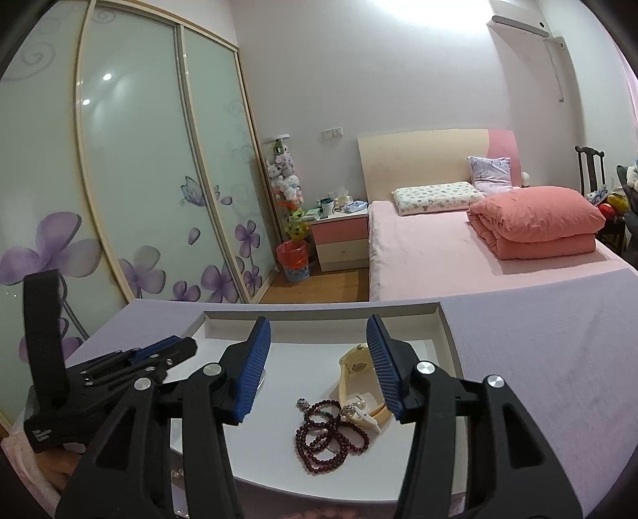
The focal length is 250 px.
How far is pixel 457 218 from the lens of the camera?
1352mm

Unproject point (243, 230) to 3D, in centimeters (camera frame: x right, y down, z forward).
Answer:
(-56.1, -21.4, 176.9)

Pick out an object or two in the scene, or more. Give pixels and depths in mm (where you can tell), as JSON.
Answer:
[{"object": "dark red bead bracelet", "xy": [327, 439]}, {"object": "tray", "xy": [443, 319], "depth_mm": 234}, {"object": "cream watch", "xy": [355, 371], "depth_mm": 219}]

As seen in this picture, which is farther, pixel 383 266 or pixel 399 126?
pixel 399 126

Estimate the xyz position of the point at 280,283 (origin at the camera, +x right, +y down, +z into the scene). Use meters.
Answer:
(-0.324, 0.206, 2.064)

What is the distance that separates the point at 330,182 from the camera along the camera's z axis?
2.10 metres

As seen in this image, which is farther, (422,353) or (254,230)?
(254,230)

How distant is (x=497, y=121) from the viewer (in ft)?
4.92

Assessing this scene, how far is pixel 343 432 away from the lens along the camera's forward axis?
17.0 centimetres

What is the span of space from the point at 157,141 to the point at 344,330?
133.8cm

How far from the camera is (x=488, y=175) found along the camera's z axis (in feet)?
5.13

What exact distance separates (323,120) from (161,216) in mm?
1526

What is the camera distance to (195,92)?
47.79 inches

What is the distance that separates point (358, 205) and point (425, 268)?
3.518 ft

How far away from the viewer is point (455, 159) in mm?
1704

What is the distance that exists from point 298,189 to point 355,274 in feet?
2.81

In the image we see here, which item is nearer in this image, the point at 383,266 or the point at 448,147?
the point at 383,266

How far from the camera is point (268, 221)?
86.64 inches
